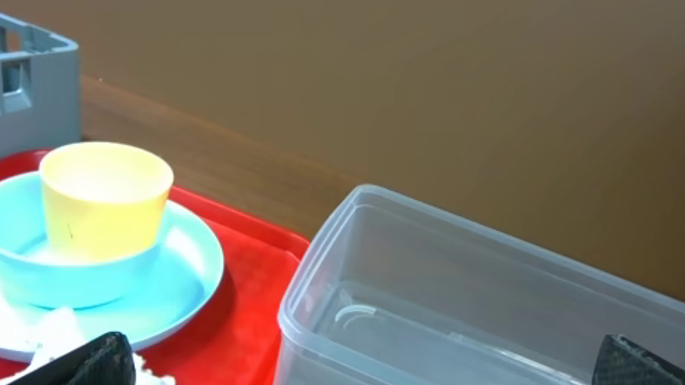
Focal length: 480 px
Which side of the cup do I put my fingers on to slide it farther from the gripper, left or right, in the camera view?

right

Which border of the image, left or right, is nearer to the cup?

left

